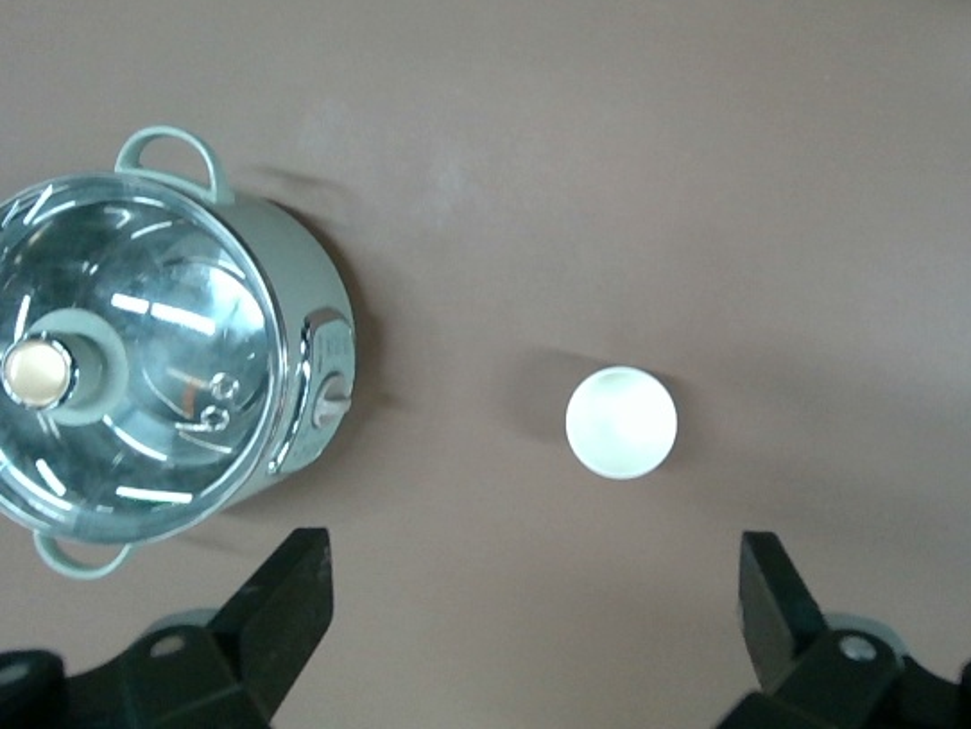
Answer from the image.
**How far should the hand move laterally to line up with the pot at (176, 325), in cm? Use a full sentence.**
The lateral shift required before the jaws line up with the pot at (176, 325) is 28.6 cm to the left.

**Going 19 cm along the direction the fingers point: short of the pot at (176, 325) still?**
Yes

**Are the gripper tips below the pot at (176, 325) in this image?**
Yes.

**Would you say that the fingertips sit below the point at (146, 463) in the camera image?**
Yes.

